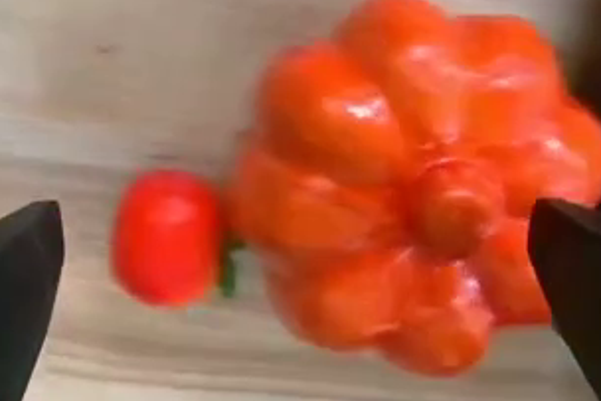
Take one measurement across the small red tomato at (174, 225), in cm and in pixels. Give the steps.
Physical span ≈ 3.5 cm
Opposite edges: (174, 170), (174, 305)
Span in pixels = 305 - 170 = 135 px
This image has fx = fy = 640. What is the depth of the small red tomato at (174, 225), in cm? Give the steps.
Distance = focal length * physical span / span in pixels = 640 * 3.5 / 135 = 16.6 cm
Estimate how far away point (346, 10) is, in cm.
16.8
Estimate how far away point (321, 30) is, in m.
0.169
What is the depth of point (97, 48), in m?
0.166
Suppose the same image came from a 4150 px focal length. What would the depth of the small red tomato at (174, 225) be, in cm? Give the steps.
Distance = focal length * physical span / span in pixels = 4150 * 3.5 / 135 = 107.6 cm
